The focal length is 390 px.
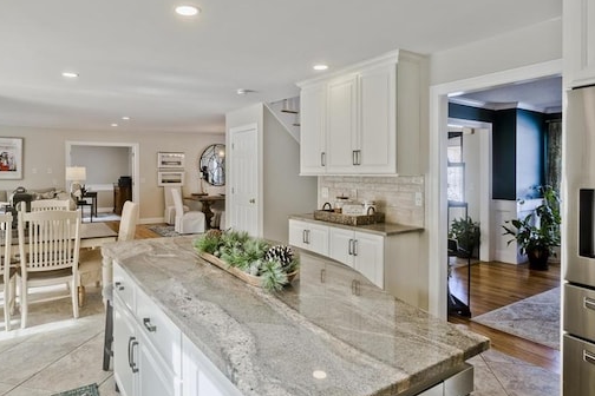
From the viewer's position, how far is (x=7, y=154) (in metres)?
8.11

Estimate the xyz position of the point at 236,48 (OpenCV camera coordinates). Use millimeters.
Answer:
(-504, -1233, 3094)

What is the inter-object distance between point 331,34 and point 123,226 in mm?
3091

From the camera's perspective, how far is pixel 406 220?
371 cm

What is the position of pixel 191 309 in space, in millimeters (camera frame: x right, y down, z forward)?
(-366, 382, 1322)

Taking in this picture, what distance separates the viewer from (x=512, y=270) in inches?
224

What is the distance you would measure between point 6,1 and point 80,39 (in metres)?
0.66

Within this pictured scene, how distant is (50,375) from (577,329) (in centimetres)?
313

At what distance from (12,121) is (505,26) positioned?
8.82m

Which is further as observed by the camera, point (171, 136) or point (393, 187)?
point (171, 136)

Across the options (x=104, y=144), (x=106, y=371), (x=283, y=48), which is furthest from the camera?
(x=104, y=144)

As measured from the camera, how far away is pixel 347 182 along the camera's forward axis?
4322 millimetres

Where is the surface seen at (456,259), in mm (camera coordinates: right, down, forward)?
(2388, 927, 6113)

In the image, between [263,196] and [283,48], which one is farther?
[263,196]

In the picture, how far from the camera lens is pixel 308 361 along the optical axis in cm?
99

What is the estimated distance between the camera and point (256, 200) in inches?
224

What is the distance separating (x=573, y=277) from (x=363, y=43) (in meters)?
2.08

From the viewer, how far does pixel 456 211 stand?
6.21 meters

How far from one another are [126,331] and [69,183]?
28.8 ft

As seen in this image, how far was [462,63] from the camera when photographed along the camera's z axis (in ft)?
10.6

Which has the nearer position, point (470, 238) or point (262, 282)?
point (262, 282)

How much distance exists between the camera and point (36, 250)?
3.37 m

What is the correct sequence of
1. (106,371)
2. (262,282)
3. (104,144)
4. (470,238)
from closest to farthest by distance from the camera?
1. (262,282)
2. (106,371)
3. (470,238)
4. (104,144)
